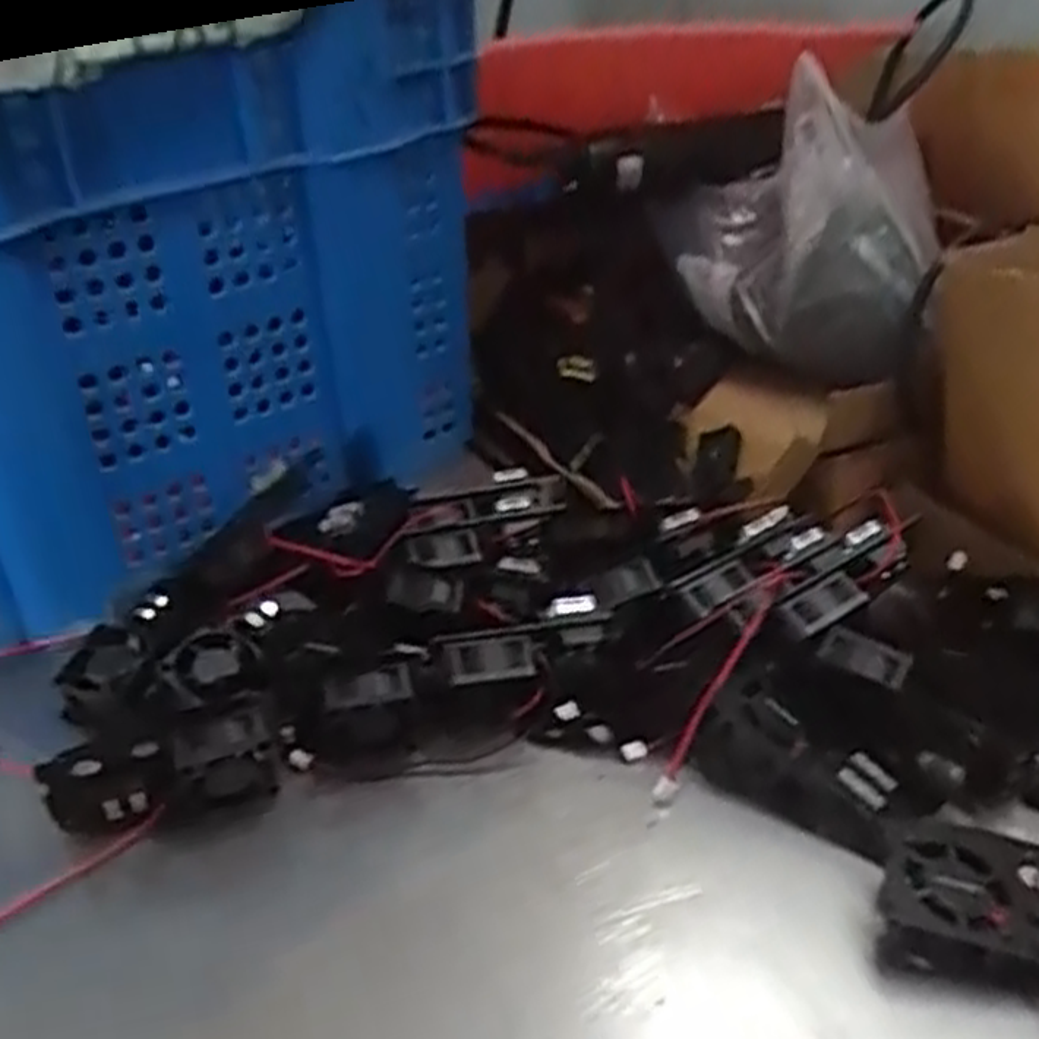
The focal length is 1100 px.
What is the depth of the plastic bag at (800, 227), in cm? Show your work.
Edges: (908, 109), (705, 320)
Actual size ≈ 15.7 cm
Size in the image = sqrt((908 - 705)^2 + (320 - 109)^2) = 293 px
Distance = focal length * actual size / size in the image = 1100 * 15.7 / 293 = 58.9 cm
